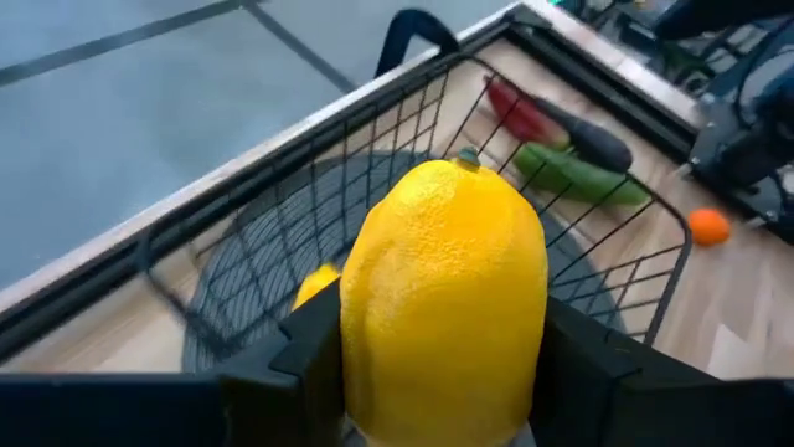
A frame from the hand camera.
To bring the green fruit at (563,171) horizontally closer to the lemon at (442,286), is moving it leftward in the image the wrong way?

No

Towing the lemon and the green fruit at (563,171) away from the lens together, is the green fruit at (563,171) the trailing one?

No

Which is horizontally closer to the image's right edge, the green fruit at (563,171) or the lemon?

The green fruit

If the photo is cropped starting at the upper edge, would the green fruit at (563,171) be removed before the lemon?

Yes

